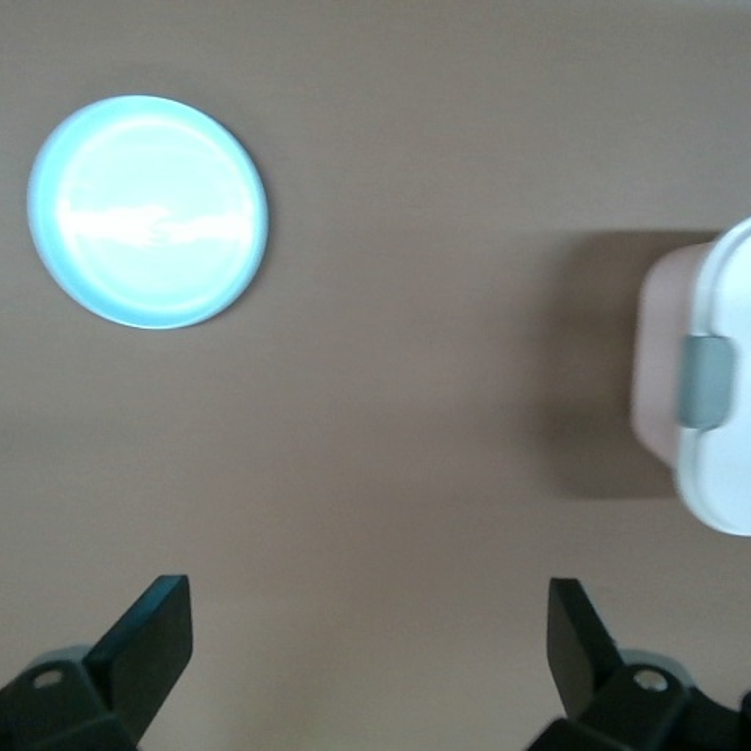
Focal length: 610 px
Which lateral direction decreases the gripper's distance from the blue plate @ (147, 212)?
Left
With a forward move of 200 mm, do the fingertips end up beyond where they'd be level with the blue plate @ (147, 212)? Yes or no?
No
